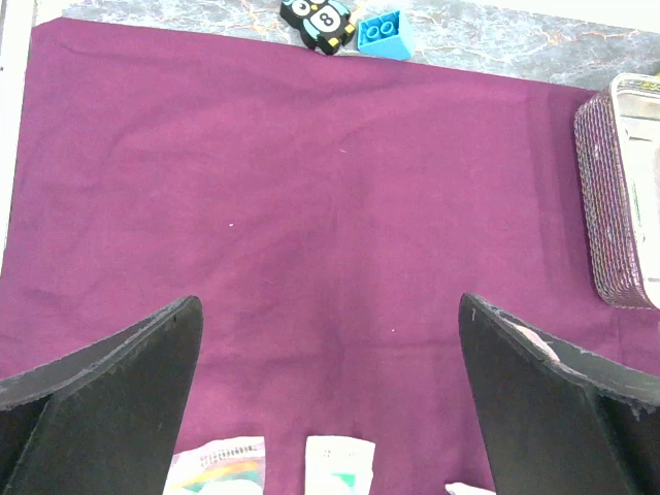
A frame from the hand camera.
**Question:** What's the distance from my viewpoint to the point at (216, 193)?
A. 0.405 meters
B. 0.634 meters
**Answer:** A

**Question:** What's the distance from my viewpoint to the point at (476, 172)?
A. 0.916 meters
B. 0.474 meters
C. 3.425 meters
D. 1.772 meters
**Answer:** B

**Question:** What's the distance from my viewpoint to the point at (256, 278)?
A. 0.044 meters
B. 0.092 meters
C. 0.398 meters
D. 0.192 meters
**Answer:** C

**Question:** What's the distance from my viewpoint to the point at (540, 416)?
A. 0.132 meters
B. 0.089 meters
C. 0.197 meters
D. 0.293 meters
**Answer:** B

